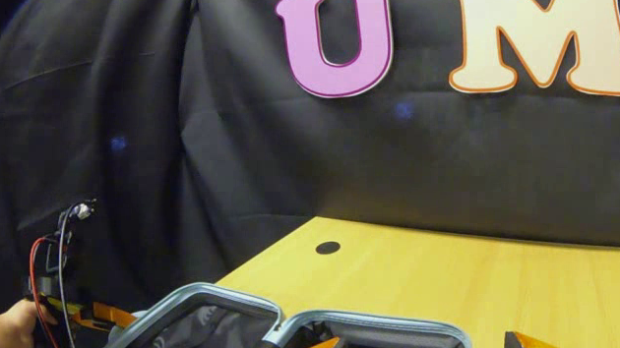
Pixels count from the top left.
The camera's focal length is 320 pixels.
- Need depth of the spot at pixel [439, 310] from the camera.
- 40.5 cm
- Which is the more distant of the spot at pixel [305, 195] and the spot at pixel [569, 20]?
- The spot at pixel [305, 195]
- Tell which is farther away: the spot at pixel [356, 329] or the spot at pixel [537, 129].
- The spot at pixel [537, 129]
